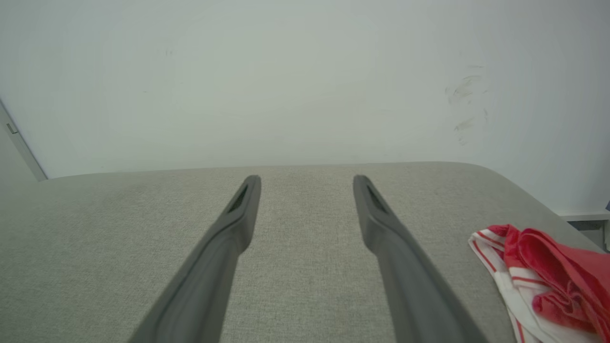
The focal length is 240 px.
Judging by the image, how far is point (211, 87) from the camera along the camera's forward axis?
2.014 ft

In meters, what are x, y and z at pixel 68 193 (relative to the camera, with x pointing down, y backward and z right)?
(0.049, -0.458, -0.478)

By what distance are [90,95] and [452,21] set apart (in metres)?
0.973

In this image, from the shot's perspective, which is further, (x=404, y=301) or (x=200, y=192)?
(x=200, y=192)

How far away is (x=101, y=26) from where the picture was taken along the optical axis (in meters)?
0.574

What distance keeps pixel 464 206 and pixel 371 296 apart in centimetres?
20.9

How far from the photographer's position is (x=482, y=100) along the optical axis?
567mm

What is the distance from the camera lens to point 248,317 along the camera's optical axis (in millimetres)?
206

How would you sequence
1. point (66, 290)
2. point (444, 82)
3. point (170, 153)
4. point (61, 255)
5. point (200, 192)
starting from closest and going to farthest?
point (66, 290) < point (61, 255) < point (200, 192) < point (444, 82) < point (170, 153)

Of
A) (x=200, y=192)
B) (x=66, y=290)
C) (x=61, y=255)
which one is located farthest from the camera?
(x=200, y=192)

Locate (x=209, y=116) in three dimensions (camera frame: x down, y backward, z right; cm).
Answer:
(-14.9, -64.8, -26.0)

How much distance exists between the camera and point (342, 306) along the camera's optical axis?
20.9 centimetres

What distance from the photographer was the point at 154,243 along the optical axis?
29.5 cm

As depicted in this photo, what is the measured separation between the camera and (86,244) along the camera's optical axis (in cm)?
30.2

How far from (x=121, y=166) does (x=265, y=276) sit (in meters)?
0.775

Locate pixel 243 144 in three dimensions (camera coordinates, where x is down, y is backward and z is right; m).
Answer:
(-0.072, -0.674, -0.173)

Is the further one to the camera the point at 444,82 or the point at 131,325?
the point at 444,82

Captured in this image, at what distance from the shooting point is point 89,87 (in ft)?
2.128

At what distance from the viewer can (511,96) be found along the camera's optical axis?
555 millimetres

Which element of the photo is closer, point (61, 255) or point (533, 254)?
point (533, 254)

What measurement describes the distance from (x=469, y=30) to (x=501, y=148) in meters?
0.322

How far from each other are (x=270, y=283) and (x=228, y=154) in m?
0.522

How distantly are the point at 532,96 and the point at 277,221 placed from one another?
692 millimetres
